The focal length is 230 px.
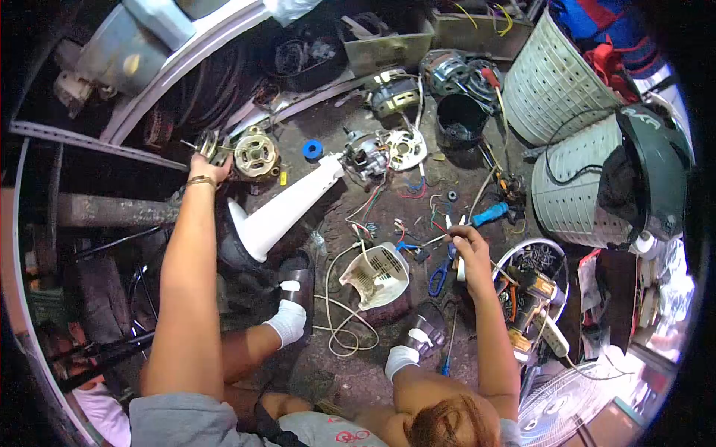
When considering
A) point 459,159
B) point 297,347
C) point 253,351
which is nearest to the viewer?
point 253,351

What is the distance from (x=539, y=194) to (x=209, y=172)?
0.743 metres

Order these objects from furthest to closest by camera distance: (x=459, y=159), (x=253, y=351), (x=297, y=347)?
1. (x=297, y=347)
2. (x=459, y=159)
3. (x=253, y=351)

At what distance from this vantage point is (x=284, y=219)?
1.648 feet

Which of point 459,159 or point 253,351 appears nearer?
point 253,351

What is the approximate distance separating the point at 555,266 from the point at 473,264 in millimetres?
365

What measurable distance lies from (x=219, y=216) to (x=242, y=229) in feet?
0.200

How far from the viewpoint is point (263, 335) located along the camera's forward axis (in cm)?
40.5

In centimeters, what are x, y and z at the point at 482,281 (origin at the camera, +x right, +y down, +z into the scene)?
(21.5, 9.3, 32.0)

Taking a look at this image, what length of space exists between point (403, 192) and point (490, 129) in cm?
33.2

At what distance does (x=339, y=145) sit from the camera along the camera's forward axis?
606mm

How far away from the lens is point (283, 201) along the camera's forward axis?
1.636 ft

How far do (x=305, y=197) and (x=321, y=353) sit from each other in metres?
0.458

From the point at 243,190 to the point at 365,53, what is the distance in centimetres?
51.0

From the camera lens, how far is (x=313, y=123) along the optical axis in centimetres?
62.2

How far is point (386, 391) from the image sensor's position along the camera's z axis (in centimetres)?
57.7

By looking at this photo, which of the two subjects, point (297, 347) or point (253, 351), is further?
point (297, 347)

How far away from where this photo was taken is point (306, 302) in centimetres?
57.0

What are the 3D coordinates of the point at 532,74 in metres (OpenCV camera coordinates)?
(0.401, -0.329, 0.301)

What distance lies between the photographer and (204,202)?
0.318 m

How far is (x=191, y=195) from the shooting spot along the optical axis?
30.3cm

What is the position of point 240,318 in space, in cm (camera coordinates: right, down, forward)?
(-25.8, 22.3, 47.1)
